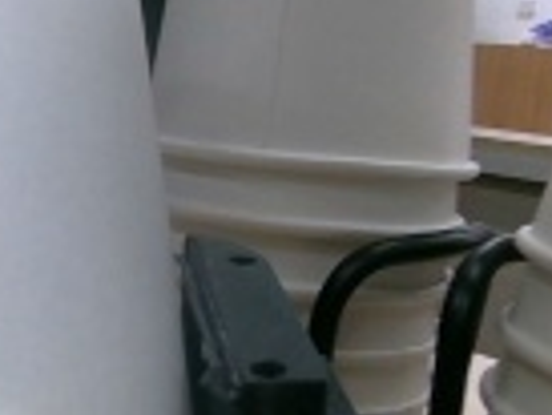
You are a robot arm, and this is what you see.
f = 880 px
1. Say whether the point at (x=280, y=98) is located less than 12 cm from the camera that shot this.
nope
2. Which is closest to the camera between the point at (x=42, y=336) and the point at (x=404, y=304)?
point at (x=42, y=336)
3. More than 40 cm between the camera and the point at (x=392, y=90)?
nope
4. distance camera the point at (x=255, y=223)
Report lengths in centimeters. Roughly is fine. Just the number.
20
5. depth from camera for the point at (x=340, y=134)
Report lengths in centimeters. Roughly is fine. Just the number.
20
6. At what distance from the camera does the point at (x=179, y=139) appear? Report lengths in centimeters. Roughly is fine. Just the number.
21
